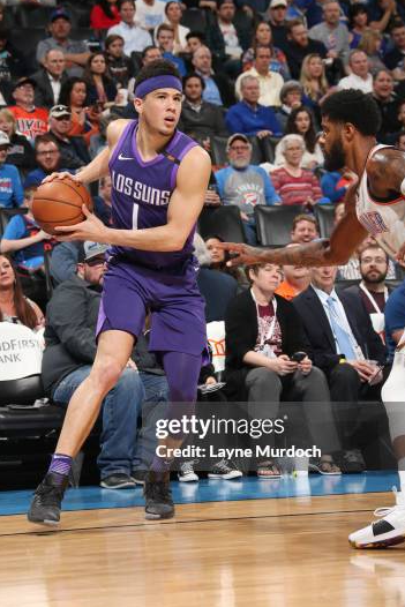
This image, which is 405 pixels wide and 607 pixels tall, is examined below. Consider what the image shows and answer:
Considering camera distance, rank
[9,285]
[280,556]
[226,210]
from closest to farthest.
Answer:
[280,556] → [9,285] → [226,210]

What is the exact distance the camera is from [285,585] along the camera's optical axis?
4.11m

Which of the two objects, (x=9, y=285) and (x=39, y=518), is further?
(x=9, y=285)

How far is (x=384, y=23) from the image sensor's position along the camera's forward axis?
17.1 meters

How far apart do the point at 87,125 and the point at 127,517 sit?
653 cm

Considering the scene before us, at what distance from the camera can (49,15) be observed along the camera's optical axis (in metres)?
13.9

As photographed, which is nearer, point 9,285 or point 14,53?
point 9,285

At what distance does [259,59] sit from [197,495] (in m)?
7.81

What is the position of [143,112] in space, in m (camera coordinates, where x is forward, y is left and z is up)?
(5.83, 0.28, 0.92)

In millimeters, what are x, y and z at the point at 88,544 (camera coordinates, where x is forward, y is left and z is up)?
(5141, 488, -1027)

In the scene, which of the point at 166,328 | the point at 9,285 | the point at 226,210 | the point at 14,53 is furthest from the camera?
the point at 14,53

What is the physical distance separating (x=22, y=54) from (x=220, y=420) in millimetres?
6135

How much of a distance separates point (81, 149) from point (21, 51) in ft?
7.78

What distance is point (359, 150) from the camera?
203 inches

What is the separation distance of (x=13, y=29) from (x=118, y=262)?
8.04m

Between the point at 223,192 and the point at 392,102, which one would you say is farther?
the point at 392,102

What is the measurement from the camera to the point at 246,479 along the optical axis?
7.84 meters

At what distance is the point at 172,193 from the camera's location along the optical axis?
5.73 meters

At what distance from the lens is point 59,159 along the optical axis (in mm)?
10463

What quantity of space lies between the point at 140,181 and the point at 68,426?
1208 mm

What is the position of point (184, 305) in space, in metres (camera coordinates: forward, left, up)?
(5.86, 0.09, -0.01)

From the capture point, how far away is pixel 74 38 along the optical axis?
13.6m

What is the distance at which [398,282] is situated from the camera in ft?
32.5
